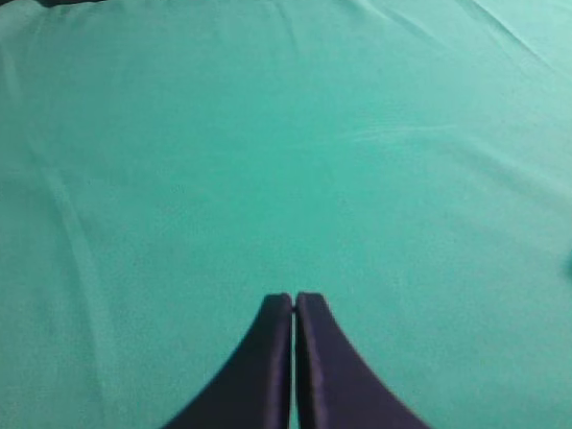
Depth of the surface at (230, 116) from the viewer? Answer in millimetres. The depth is 410 millimetres.
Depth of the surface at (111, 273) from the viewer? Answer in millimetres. The depth is 303 millimetres.
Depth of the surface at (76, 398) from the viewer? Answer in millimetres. The depth is 253 millimetres.
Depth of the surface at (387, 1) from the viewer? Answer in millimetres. The depth is 552 millimetres.
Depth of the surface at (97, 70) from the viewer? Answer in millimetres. The depth is 467 millimetres.
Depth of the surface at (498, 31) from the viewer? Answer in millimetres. The depth is 501 millimetres.
